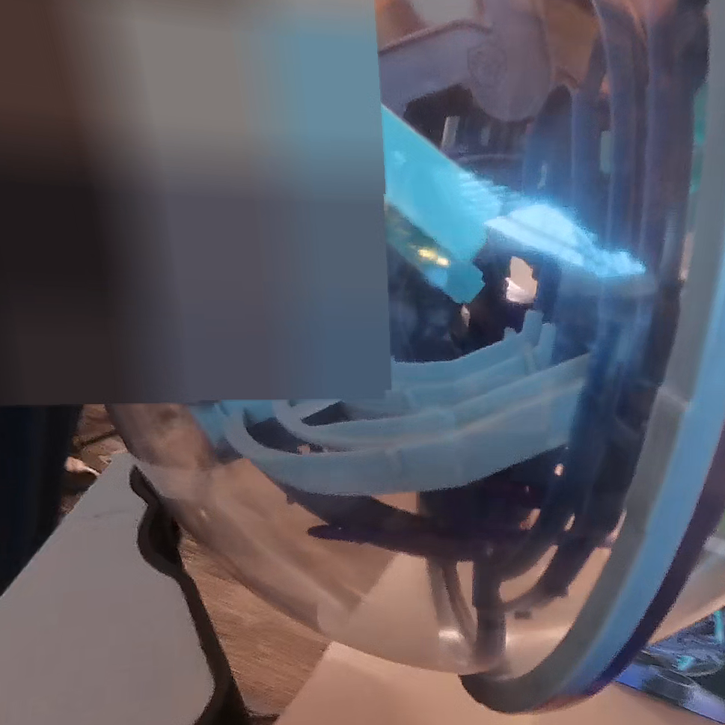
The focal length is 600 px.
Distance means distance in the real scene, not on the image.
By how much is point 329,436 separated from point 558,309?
3.8cm

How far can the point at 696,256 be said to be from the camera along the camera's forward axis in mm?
59

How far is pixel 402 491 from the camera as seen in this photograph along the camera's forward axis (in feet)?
0.273

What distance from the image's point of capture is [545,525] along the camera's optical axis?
77 millimetres

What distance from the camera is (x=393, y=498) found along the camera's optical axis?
0.084m

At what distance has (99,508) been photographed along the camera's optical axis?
0.110 metres

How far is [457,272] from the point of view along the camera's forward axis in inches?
3.04

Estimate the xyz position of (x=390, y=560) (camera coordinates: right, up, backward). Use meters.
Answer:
(0.004, -0.030, -0.089)

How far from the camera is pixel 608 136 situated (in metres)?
0.073

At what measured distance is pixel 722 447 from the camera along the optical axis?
0.057 m

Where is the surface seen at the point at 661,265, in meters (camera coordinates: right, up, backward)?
(0.034, 0.011, -0.065)

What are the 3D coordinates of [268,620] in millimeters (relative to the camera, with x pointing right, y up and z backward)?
(-278, -788, -1805)

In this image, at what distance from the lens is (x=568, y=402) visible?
72 mm

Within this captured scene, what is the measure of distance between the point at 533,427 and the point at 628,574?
0.072 ft
